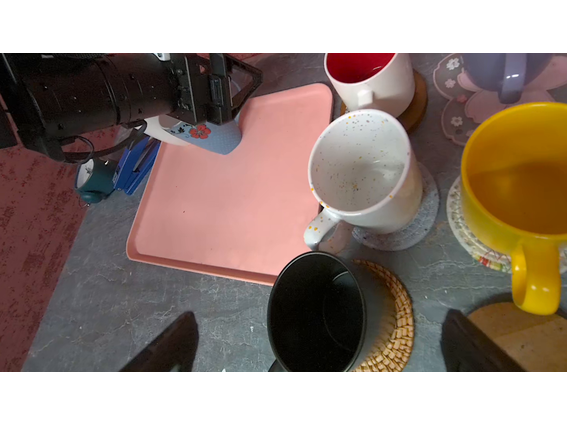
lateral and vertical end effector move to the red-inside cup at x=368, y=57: 3 in to the right, 2 in up
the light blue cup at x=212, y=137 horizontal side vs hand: left
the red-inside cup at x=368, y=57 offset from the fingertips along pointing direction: 11 in
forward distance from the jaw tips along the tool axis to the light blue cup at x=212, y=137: 13 in
